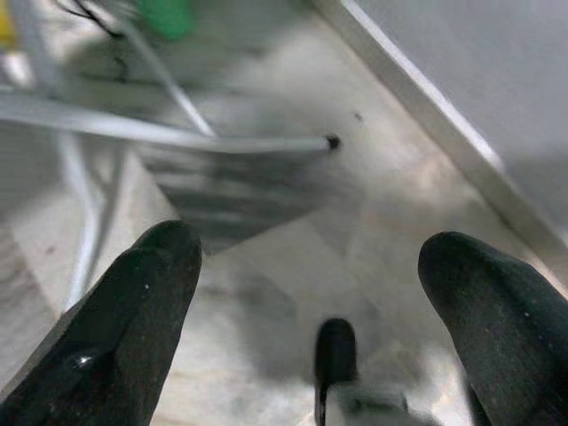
Q1. Compute the norm of the vector from the point at (518, 294) to the point at (125, 169). [m]
A1. ~0.790 m

Q2. How much distance separates the camera from the point at (11, 275) in m?
A2. ~0.705 m

Q3. Is distance camera to the point at (493, 307) smaller than 0.03 m? Answer yes or no.
A3. No

Q4. Which one is closer to the lens, the point at (518, 294) or the point at (125, 169), in this image?
A4. The point at (518, 294)

Q5. As seen in the photo, which lies farther from the camera: the point at (469, 22) or the point at (361, 27)?
A5. The point at (361, 27)

Q6. What's the as-the-crow-flies distance from the point at (493, 307) to the point at (11, 275) in m?
A6. ~0.870 m

Q7. Tell me the distance from the viewpoint to the point at (80, 66). [m]
A7. ~0.810 m

